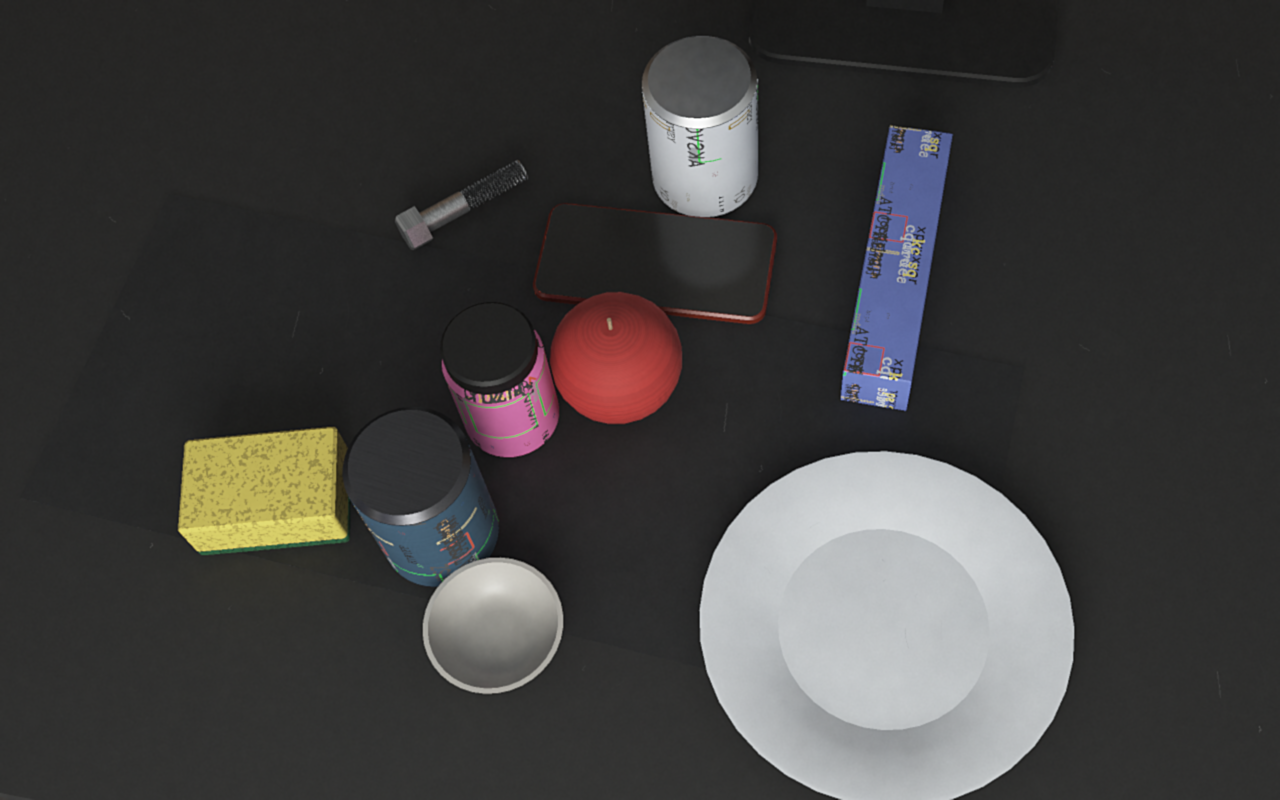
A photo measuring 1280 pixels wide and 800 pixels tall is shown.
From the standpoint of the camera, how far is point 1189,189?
1034 millimetres

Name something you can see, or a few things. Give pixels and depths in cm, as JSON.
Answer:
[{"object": "bolt", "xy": [456, 205], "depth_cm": 104.9}, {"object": "can", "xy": [421, 493], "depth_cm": 85.2}]

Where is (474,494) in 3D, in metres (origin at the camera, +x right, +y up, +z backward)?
(-0.096, -0.055, -0.879)

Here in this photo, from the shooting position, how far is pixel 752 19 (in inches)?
43.95

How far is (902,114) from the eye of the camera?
1.080m

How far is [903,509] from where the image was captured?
0.934 metres

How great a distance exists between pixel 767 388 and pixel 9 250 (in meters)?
0.551

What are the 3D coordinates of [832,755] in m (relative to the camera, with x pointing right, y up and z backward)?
(0.110, -0.203, -0.867)

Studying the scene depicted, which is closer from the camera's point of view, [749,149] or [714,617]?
[714,617]

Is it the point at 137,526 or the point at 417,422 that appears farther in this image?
the point at 137,526

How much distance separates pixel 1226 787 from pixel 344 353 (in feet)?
2.001

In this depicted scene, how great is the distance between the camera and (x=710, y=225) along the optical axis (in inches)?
40.90

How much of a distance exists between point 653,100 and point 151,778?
1.694ft

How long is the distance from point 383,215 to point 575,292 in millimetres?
158

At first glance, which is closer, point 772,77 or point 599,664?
point 599,664

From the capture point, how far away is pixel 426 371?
1.013 m

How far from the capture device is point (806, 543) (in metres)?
0.932

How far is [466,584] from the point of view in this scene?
0.926 metres
